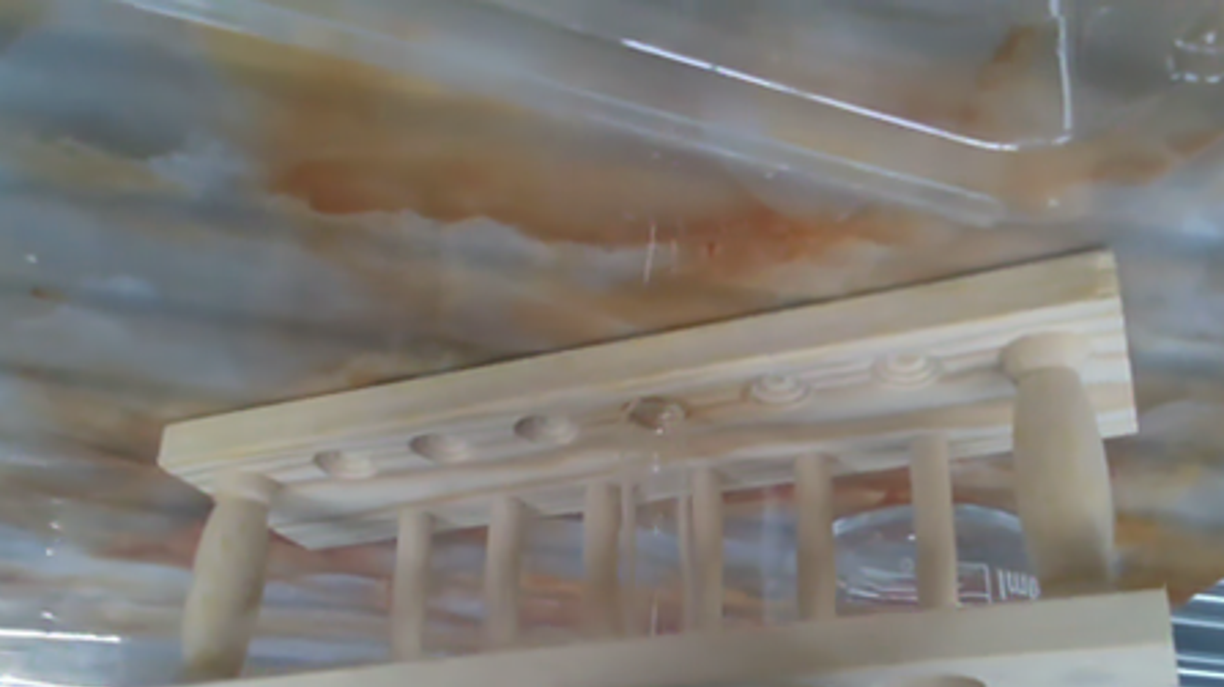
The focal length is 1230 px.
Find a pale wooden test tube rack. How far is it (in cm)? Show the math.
Position in the image: (929, 373)
Edge pixels: (193, 591), (1108, 476)
Size in pixels = sqrt((1108 - 193)^2 + (591 - 476)^2) = 922 px
Real size ≈ 21.7 cm
Distance = focal length * real size / size in pixels = 1230 * 21.7 / 922 = 28.9 cm
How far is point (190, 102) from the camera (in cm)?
21.4
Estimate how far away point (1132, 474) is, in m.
0.340
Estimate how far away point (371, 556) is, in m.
0.411
